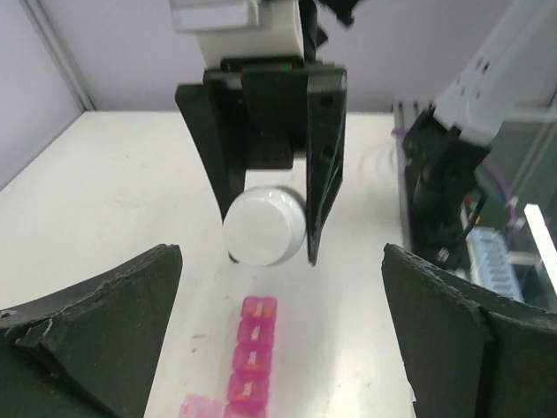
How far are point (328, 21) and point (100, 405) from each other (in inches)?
26.77

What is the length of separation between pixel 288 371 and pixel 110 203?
15.83 inches

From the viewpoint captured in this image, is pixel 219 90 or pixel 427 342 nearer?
pixel 427 342

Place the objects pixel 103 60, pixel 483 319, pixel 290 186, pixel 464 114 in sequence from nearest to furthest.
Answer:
pixel 483 319
pixel 464 114
pixel 290 186
pixel 103 60

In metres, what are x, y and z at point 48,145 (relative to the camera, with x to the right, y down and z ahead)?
(-0.489, -0.135, 0.730)

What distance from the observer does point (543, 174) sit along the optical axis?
0.560 m

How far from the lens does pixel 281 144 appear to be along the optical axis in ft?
0.825

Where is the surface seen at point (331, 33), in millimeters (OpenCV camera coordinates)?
(97, -326, 639)

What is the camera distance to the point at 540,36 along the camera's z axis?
30.8cm

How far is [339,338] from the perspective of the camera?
379 mm

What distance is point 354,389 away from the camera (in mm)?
342

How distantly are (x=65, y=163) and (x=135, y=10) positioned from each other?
32.9 cm

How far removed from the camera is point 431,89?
681 mm

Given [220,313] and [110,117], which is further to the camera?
[110,117]

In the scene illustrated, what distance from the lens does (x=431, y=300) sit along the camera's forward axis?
9.9cm

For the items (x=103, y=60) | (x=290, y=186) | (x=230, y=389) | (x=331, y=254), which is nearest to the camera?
(x=230, y=389)

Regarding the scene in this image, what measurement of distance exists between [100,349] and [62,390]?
0.047ft

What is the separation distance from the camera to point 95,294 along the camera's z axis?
89 mm

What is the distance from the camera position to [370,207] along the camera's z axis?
1.673 ft

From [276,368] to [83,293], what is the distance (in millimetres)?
314

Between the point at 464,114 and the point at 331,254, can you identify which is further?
the point at 331,254

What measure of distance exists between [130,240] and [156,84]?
0.427 meters

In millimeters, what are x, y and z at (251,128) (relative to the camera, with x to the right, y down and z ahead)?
(-19, -56, 241)
